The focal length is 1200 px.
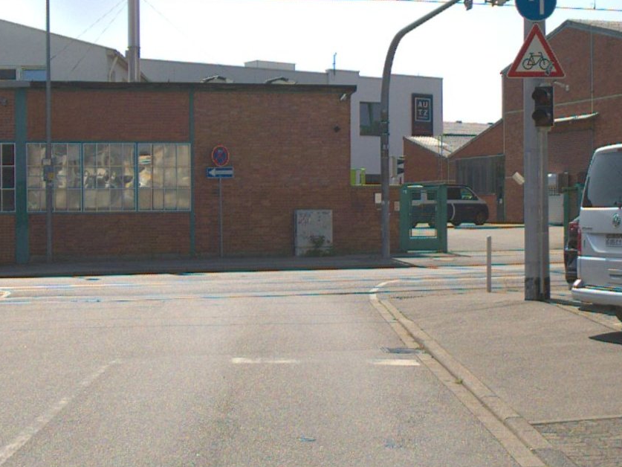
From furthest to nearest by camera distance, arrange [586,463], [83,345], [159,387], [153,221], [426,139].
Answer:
[426,139]
[153,221]
[83,345]
[159,387]
[586,463]

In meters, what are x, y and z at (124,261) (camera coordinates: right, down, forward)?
(-5.47, 0.77, 35.27)

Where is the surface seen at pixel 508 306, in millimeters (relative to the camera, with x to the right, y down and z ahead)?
(2712, 952, 16498)

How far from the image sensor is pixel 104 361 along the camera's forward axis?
39.2 feet

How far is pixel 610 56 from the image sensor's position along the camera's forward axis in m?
51.0

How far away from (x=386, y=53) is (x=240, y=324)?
68.2 ft

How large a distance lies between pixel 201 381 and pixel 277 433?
2469mm

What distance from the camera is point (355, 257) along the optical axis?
119 feet

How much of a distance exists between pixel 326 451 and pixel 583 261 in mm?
6084

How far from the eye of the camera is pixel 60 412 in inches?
350

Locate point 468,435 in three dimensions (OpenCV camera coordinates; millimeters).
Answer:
(1052, 1286, 8071)

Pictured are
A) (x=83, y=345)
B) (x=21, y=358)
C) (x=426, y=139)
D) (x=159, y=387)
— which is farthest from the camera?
(x=426, y=139)

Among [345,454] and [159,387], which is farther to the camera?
[159,387]

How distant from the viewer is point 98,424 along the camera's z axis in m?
8.38

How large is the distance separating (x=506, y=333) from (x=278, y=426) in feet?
18.8

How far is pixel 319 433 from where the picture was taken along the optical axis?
8.18 meters

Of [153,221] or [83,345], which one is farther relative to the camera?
[153,221]

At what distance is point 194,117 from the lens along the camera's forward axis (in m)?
36.5

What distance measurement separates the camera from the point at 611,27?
2014 inches

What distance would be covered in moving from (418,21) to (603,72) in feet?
68.0

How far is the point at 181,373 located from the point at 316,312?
21.3 feet

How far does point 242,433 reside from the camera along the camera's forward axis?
8076mm
